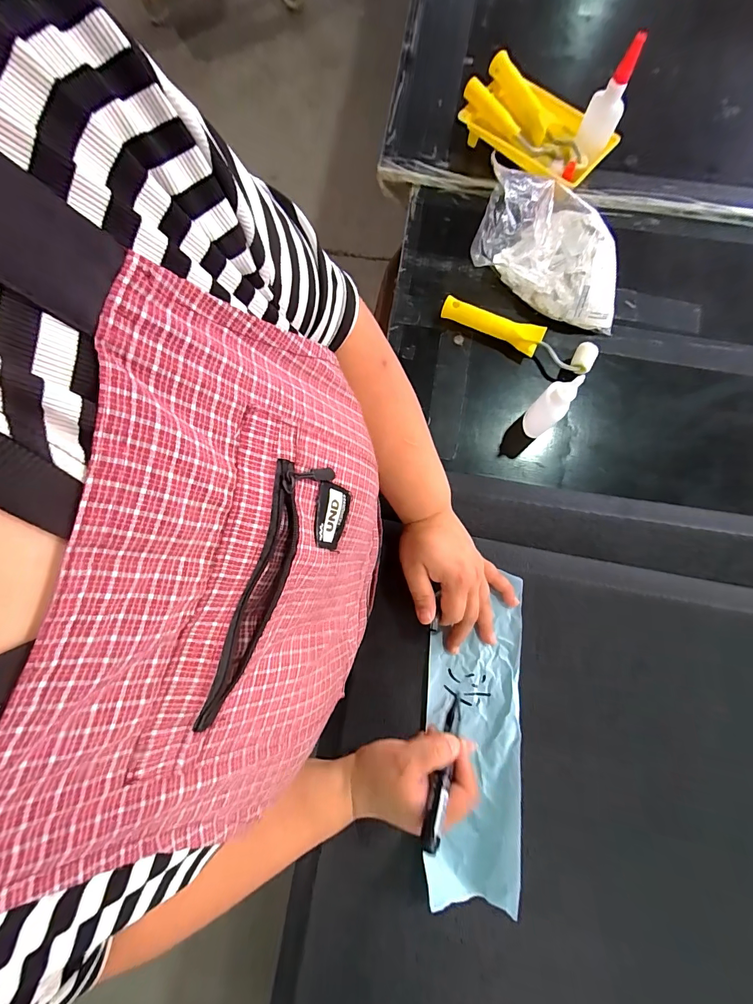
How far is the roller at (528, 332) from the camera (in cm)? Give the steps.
Edge pixels: (440, 309), (595, 362)
True span ≈ 21.0 cm
Span in the image = √((595 − 440)² + (362 − 309)²) = 164 px
Focal length ≈ 390 px
Depth = focal length × true span ÷ span in the image = 390 × 21.0 ÷ 164 = 49.9 cm
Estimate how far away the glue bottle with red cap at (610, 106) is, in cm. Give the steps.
Edge pixels: (646, 31), (580, 165)
True span ≈ 18.6 cm
Span in the image = √((646 − 580)² + (165 − 31)²) = 149 px
Depth = focal length × true span ÷ span in the image = 390 × 18.6 ÷ 149 = 48.7 cm
